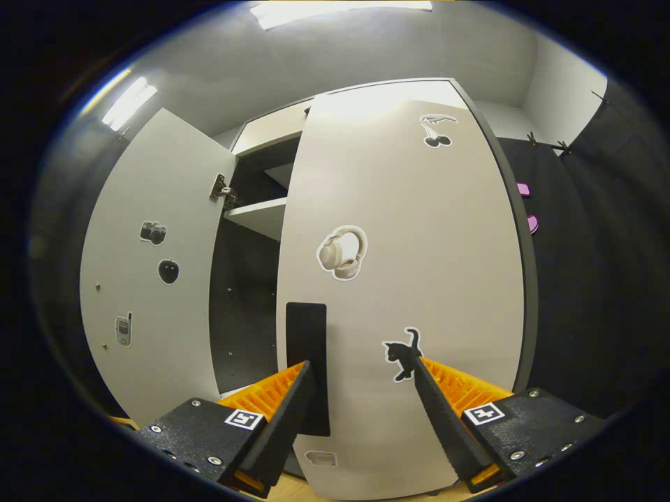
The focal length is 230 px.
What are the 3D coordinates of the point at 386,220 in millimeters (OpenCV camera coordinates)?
(54, -37, 231)

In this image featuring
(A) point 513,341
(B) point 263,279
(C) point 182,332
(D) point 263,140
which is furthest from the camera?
(B) point 263,279

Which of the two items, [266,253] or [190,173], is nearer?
[190,173]

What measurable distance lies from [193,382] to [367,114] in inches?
24.13

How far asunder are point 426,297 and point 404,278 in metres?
0.03

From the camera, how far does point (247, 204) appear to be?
473 mm

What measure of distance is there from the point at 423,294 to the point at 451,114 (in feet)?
1.00

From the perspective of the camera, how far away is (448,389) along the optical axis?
94 mm

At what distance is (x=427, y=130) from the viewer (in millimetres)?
249

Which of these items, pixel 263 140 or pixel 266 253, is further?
pixel 266 253

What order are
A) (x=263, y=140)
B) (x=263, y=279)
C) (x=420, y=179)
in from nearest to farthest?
1. (x=420, y=179)
2. (x=263, y=140)
3. (x=263, y=279)

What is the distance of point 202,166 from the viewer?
34.6cm

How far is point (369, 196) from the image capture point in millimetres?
245

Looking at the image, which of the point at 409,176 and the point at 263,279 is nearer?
the point at 409,176

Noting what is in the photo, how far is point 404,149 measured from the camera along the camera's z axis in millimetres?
250

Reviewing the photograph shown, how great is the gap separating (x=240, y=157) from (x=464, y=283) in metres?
0.50

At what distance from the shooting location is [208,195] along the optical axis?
1.204ft

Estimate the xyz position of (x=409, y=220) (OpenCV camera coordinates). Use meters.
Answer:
(0.078, -0.036, 0.222)

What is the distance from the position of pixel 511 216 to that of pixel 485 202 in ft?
0.11

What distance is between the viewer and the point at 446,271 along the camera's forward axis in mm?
196

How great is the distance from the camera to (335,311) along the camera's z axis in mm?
222

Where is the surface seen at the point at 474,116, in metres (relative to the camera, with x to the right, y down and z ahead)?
(0.208, -0.242, 0.234)

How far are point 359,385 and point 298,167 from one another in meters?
0.32
